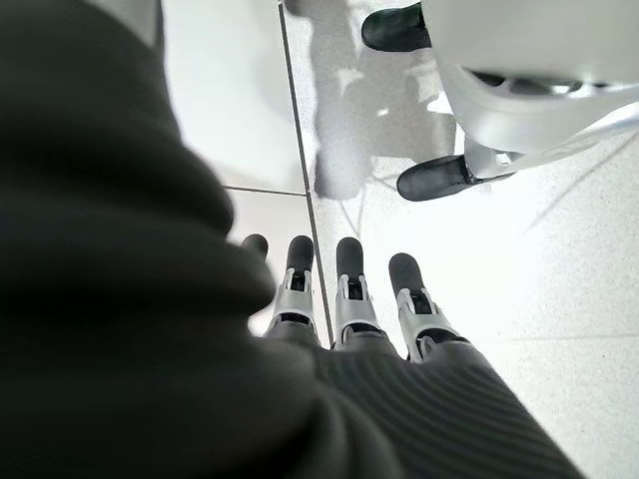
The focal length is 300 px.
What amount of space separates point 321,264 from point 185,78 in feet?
1.225

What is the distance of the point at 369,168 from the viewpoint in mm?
528

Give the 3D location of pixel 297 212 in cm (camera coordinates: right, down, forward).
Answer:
(0.5, -4.5, 44.3)

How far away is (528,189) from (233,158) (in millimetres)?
455

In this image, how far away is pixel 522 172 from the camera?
0.461m

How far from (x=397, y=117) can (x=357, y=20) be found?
0.599 ft

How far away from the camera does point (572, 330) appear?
450 millimetres

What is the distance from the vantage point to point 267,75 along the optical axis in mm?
418

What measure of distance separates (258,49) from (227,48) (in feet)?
0.283

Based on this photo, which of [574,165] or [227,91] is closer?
[227,91]

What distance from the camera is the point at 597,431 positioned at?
441 mm

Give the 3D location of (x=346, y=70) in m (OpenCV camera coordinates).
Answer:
(0.095, -0.304, 0.525)

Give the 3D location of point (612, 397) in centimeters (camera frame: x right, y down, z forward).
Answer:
(48.9, 24.0, 43.3)

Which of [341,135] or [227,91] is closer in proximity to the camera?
[227,91]

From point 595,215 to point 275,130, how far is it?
0.491 m

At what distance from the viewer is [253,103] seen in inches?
14.57

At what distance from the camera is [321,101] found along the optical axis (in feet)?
1.787

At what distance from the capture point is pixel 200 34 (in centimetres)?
29.3

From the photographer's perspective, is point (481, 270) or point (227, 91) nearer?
point (227, 91)

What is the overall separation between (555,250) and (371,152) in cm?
32.5

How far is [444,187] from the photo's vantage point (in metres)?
0.466
